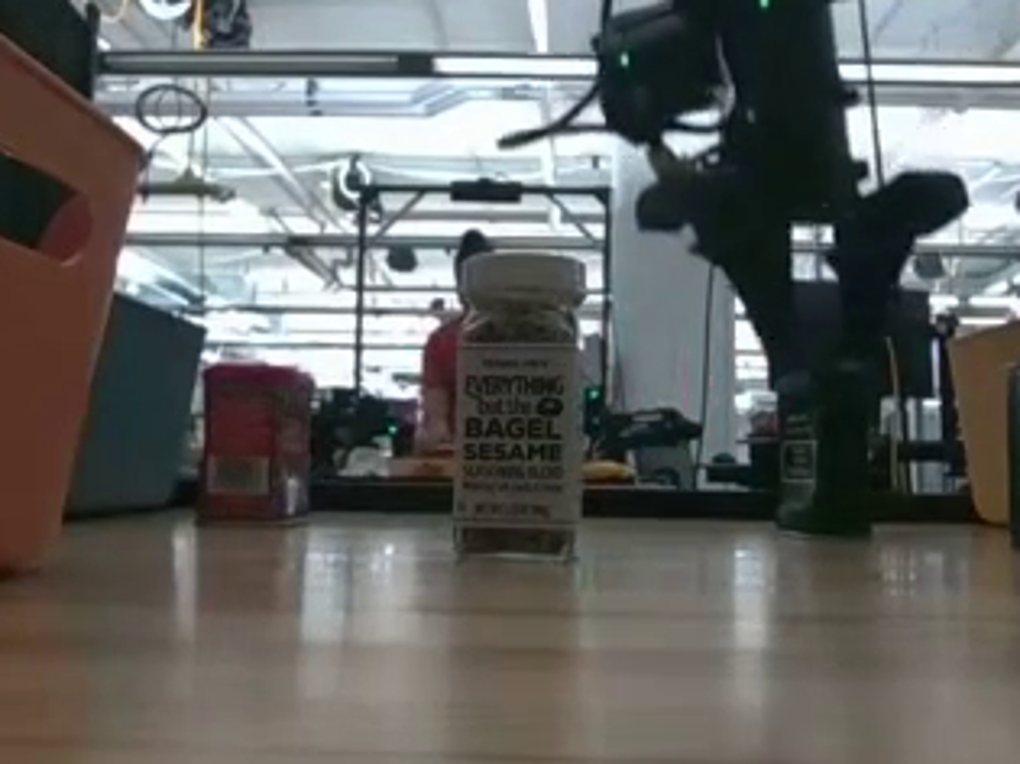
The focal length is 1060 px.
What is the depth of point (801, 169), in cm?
53.5
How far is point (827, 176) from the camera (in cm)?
54.4
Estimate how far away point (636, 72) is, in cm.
59.3
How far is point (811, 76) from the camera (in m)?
0.550
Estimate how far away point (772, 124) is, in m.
0.550
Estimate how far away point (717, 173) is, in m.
0.510
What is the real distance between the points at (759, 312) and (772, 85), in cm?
11.9
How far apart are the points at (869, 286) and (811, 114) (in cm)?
9.6
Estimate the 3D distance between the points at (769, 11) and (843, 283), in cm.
15.1
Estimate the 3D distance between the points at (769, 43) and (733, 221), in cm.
10.5
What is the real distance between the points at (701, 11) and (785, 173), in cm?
11.6
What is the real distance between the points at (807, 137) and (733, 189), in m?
0.063
